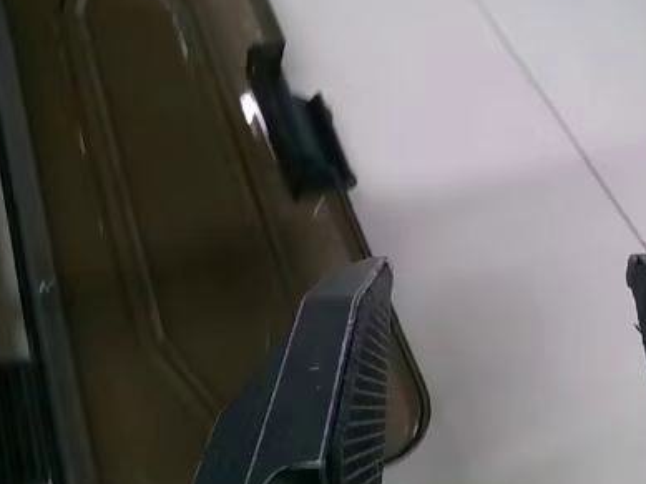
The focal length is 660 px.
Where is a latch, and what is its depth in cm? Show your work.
Pixel: (293, 130)
Opposite edges: (267, 42), (324, 191)
Span in pixels = sqrt((324 - 267)**2 + (191 - 42)**2) = 160 px
True span ~ 4.8 cm
Depth = focal length * true span / span in pixels = 660 * 4.8 / 160 = 19.8 cm
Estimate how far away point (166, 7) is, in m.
0.199
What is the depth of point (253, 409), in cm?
6.5
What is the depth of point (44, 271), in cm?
14.8
